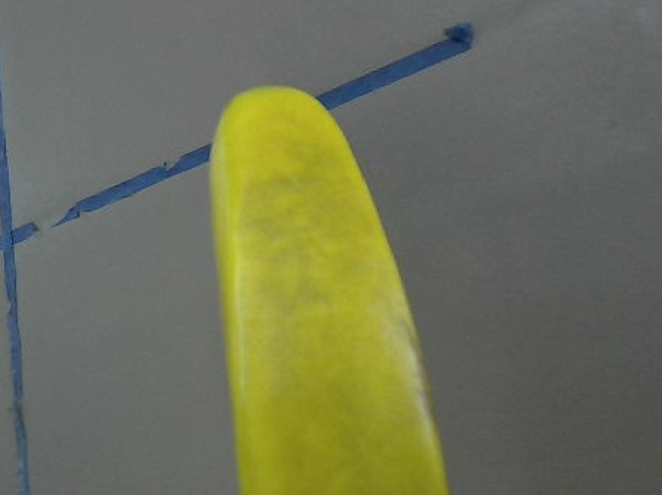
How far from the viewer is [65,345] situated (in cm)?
39.0

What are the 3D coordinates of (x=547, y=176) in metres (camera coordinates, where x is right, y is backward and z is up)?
(0.092, -0.301, 0.030)

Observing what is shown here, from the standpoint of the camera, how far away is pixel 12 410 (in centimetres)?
39.7

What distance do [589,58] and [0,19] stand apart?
393mm

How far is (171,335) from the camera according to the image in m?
0.362

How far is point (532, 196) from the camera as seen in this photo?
302 mm

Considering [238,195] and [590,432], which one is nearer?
[238,195]

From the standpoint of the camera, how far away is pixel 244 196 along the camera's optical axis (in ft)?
0.436

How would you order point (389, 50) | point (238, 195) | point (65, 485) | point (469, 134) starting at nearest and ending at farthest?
point (238, 195)
point (469, 134)
point (389, 50)
point (65, 485)

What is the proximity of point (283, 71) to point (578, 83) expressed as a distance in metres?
0.148

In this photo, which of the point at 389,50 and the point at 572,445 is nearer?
the point at 572,445

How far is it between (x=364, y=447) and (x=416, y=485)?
0.034 ft

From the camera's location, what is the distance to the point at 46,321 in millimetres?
400

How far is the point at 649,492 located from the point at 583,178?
12.6 cm

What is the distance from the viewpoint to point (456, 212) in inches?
12.35

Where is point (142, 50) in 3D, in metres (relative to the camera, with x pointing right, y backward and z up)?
(-0.115, -0.413, 0.120)

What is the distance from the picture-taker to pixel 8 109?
1.484 ft

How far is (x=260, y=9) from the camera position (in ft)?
1.256

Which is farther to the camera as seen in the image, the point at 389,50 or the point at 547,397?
the point at 389,50

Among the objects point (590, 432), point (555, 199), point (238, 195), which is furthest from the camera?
point (555, 199)

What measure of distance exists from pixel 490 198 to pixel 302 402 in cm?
21.7

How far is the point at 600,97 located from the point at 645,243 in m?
0.065

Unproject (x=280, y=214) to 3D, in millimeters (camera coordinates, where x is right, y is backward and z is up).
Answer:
(-10, -129, 6)
